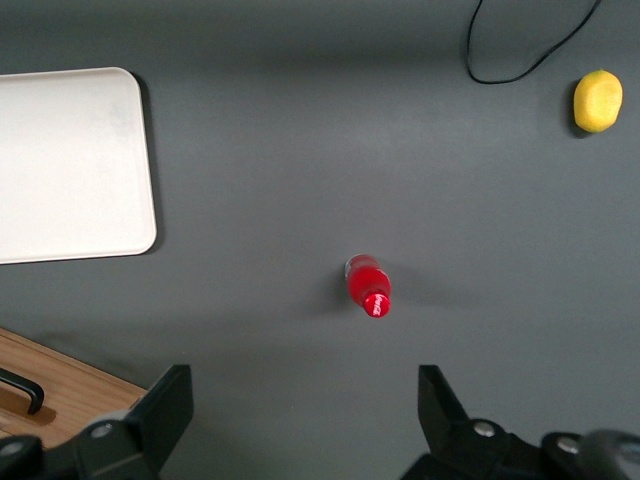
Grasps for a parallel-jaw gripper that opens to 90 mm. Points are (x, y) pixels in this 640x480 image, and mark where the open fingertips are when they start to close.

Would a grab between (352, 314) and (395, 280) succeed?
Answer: Yes

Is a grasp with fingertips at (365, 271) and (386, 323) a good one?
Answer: Yes

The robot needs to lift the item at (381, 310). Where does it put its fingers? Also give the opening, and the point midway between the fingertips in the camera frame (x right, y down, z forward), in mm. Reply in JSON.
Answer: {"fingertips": [[342, 301], [405, 285]], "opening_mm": 73, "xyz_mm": [56, 61, 438]}

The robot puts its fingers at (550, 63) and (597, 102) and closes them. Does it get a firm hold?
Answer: No

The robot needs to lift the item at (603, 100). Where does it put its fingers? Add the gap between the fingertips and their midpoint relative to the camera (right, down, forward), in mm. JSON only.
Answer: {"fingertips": [[580, 136], [581, 71]], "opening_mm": 90, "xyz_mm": [368, -196, 547]}

